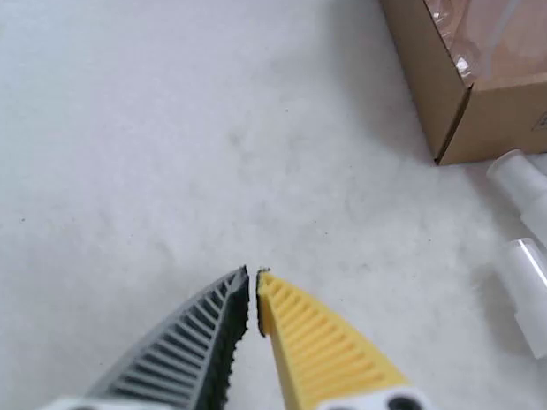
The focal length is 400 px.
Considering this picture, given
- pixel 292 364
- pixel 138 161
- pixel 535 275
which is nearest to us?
pixel 292 364

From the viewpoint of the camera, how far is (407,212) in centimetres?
19.8

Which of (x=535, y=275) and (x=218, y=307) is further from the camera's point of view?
(x=535, y=275)

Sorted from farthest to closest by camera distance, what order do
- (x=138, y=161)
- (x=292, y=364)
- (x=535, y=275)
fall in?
(x=138, y=161)
(x=535, y=275)
(x=292, y=364)

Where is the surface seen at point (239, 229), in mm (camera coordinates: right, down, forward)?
(-18, 13, 206)

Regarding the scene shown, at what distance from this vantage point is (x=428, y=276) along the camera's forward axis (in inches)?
7.20

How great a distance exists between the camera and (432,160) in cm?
21.1

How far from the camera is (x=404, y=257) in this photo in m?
0.188

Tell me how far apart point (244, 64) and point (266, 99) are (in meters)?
0.037

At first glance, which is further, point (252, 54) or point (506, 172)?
point (252, 54)

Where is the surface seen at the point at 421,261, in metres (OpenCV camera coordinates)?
(0.069, 0.026, 0.186)

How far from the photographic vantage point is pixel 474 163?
0.208 meters

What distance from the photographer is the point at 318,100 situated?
0.785 ft

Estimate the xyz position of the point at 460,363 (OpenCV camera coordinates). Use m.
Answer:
(0.077, 0.065, 0.165)

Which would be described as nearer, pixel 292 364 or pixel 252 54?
pixel 292 364

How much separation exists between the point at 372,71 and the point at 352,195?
0.089 metres

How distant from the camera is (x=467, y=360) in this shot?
165mm

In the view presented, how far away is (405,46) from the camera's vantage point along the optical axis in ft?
0.777

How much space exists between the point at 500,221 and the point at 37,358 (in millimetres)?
225

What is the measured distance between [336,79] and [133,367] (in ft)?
0.677

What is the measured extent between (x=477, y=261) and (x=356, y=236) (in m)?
0.055

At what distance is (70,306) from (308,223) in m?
0.125

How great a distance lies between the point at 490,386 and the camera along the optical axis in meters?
0.159
